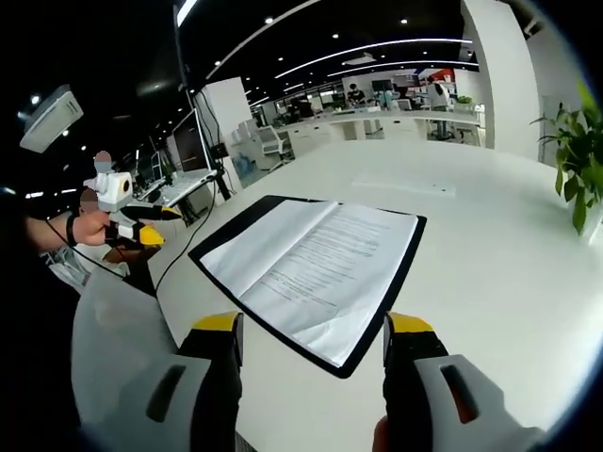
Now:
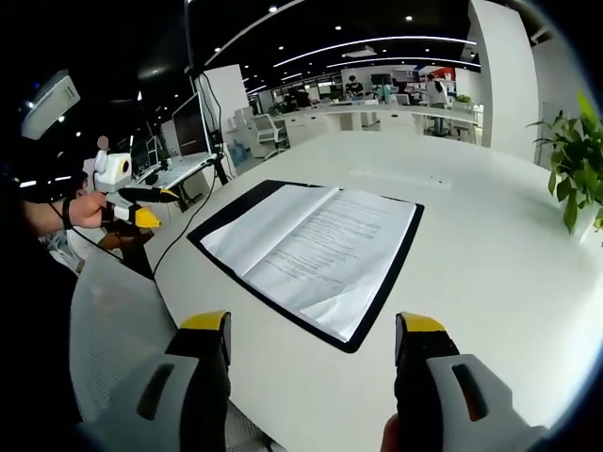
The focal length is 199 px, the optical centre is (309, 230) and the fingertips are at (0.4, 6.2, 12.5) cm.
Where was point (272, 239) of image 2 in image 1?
[269, 259]
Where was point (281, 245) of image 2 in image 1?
[277, 265]
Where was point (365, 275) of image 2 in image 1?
[362, 297]
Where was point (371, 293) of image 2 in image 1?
[367, 316]
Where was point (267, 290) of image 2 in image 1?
[262, 312]
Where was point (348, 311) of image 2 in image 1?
[341, 336]
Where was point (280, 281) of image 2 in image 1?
[275, 303]
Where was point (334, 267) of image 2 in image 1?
[330, 289]
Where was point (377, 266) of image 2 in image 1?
[375, 286]
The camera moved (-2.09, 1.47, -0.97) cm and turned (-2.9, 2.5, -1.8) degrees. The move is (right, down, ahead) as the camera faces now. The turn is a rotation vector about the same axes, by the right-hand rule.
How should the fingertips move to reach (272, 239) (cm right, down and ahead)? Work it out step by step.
Same point in image 1: (269, 259)
Lens distortion: small
With the camera's turn undone = (269, 259) rotated by (2.9, -2.5, 1.8) degrees = (259, 248)
Parallax in x = 259 − 272 = -13 px
Pixels from centre = 259 − 309 = -50 px
Depth = (focal length × move right − pixels from centre × move ahead) / parallax = (199 × (-2.09) − (-50) × (-0.97)) / (-13) = (-415.91 − 48.5) / (-13) = -464.41 / (-13) = 35.7 cm
Right of the camera = (x − centre x) × depth / focal length = (272 − 309) × 35.7 / 199 = -6.6 cm
Down from the camera = (y − centre y) × depth / focal length = (239 − 230) × 35.7 / 199 = 1.6 cm
Offset = (right, down, depth) − fingertips = (-6.6, 1.6, 35.7) − (0.4, 6.2, 12.5) = (-7.0, -4.6, 23.2) cm
Between the fingers? no
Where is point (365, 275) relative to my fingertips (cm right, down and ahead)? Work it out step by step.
Same point in image 1: (362, 297)
Lens distortion: small
With the camera's turn undone = (362, 297) rotated by (2.9, -2.5, 1.8) degrees = (350, 287)
Parallax in x = 350 − 365 = -15 px
Pixels from centre = 350 − 309 = 41 px
Depth = (focal length × move right − pixels from centre × move ahead) / parallax = (199 × (-2.09) − 41 × (-0.97)) / (-15) = (-415.91 − (-39.77)) / (-15) = -376.14 / (-15) = 25.1 cm
Right of the camera ≈ 7.4 cm
Down from the camera ≈ 6.0 cm
Offset = (right, down, depth) − fingertips = (7.4, 6.0, 25.1) − (0.4, 6.2, 12.5) = (7.0, -0.2, 12.6) cm
Between the fingers? no
